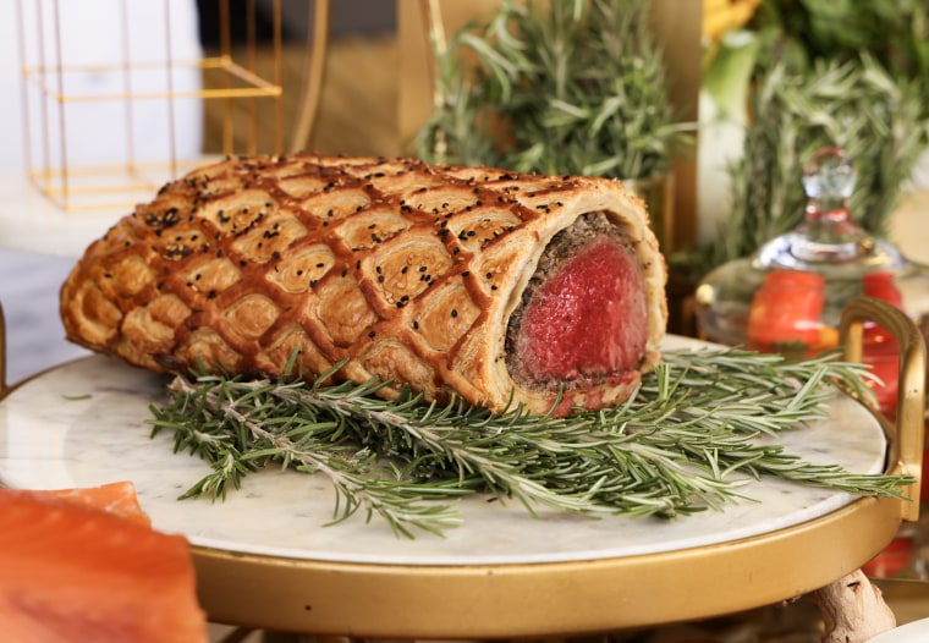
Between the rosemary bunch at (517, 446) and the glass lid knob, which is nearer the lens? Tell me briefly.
I'd say the rosemary bunch.
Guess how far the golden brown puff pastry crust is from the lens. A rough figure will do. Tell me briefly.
I'd estimate 71 cm.
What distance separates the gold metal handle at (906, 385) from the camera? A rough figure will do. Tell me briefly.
Estimated at 69 cm.
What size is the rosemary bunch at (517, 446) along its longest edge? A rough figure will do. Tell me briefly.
I make the rosemary bunch at (517, 446) about 26 cm.
